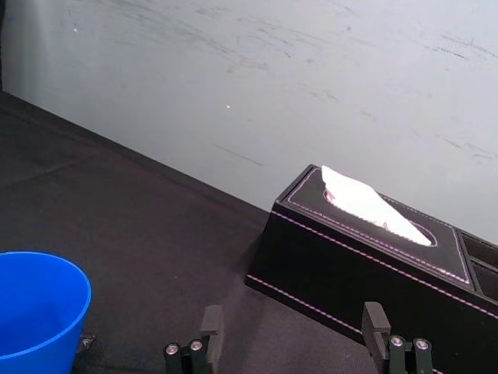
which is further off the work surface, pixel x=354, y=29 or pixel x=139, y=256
Pixel x=354, y=29
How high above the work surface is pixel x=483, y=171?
4.6 in
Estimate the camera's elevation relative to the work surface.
8.8 in
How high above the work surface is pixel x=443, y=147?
5.1 in
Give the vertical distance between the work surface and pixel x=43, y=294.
2.3 in
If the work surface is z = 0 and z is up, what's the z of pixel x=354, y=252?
3.3 in
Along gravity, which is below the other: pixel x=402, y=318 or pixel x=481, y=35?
Pixel x=402, y=318
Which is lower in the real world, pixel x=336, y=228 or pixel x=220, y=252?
Pixel x=220, y=252
